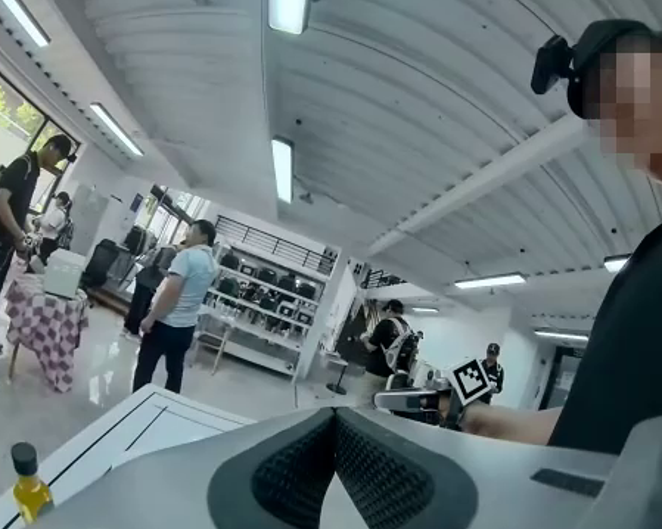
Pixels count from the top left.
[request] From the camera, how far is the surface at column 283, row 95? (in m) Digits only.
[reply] 1.84
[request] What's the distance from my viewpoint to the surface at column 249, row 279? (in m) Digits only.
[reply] 3.74
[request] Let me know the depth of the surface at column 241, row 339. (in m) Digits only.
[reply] 4.14
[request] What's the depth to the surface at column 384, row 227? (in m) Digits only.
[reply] 3.66
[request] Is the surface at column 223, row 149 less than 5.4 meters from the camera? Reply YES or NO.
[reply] YES.
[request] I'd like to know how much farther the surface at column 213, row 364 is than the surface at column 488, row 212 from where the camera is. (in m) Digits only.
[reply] 0.66
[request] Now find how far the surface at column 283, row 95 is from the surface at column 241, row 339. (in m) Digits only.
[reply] 4.07
